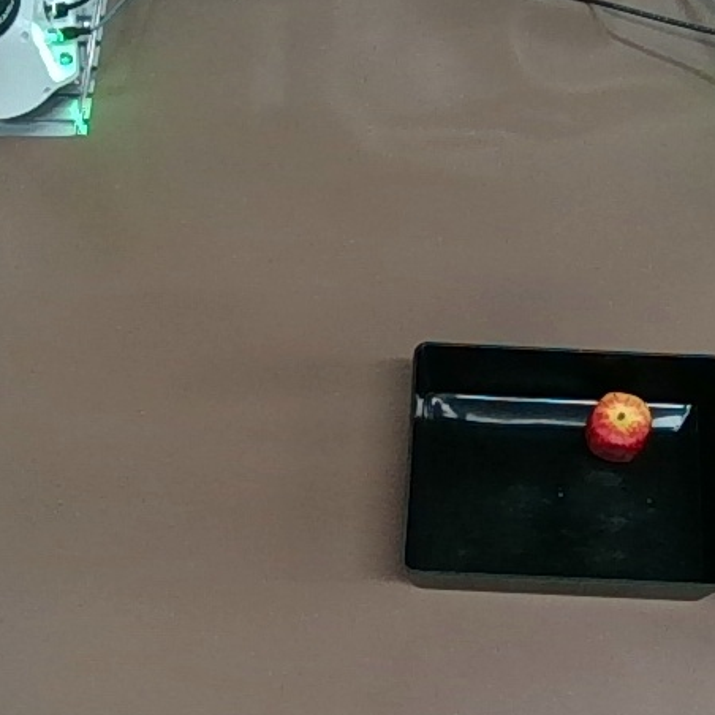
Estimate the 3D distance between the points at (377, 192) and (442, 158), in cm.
8.8
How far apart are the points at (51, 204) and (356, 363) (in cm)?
42.1
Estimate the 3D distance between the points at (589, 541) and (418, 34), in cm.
68.3
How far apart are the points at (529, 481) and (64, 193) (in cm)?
65.4
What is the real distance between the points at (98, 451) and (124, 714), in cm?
28.7
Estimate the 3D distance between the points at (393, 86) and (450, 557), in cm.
60.1
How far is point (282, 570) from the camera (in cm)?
108.4
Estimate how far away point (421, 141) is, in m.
1.237
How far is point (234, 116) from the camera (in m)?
1.264
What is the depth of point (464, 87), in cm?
126.5
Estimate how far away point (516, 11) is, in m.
1.278
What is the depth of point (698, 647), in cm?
105.7
